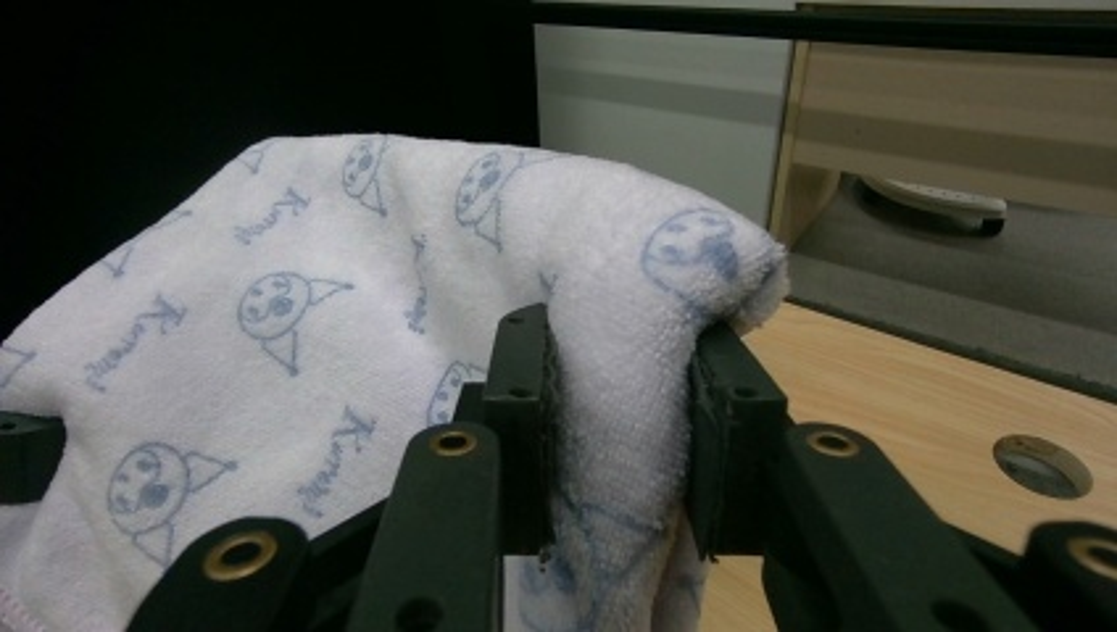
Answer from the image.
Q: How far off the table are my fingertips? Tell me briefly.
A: I'd estimate 23 cm.
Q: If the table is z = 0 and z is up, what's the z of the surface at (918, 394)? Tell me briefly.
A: Its height is 0 cm.
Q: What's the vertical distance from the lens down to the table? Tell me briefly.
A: It's 30 cm up.
